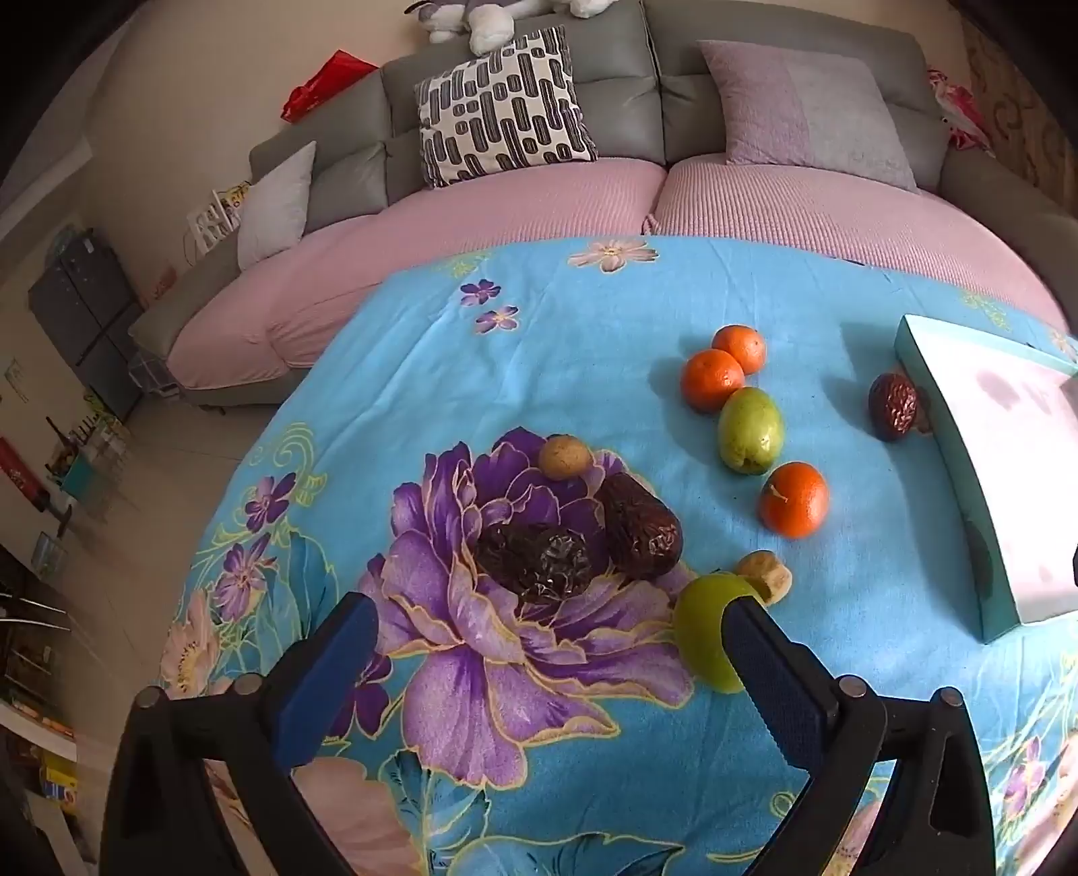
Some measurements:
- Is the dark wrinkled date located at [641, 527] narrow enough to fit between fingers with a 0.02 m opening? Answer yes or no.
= No
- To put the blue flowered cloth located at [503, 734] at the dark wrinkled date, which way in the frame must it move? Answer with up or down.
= up
